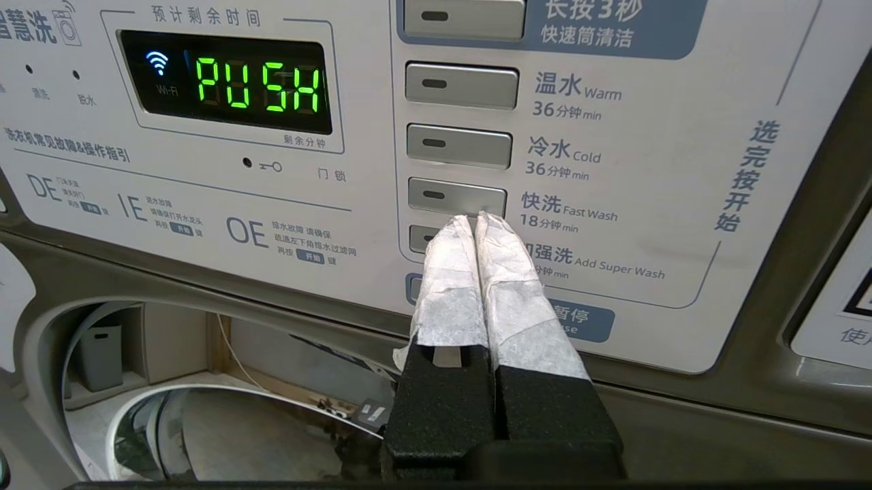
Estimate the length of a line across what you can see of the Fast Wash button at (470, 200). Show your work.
Actual span: about 3.4 cm
Edge pixels: (408, 192), (505, 205)
Span in pixels = sqrt((505 - 408)^2 + (205 - 192)^2) = 98 px
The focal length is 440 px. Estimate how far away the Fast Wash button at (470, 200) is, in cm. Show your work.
Depth = focal length * actual span / span in pixels = 440 * 3.4 / 98 = 15.3 cm
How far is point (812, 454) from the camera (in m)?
0.146
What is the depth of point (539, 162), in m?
0.139
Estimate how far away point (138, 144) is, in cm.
16.8
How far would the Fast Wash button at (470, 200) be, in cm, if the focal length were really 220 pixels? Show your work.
Depth = focal length * actual span / span in pixels = 220 * 3.4 / 98 = 7.6 cm
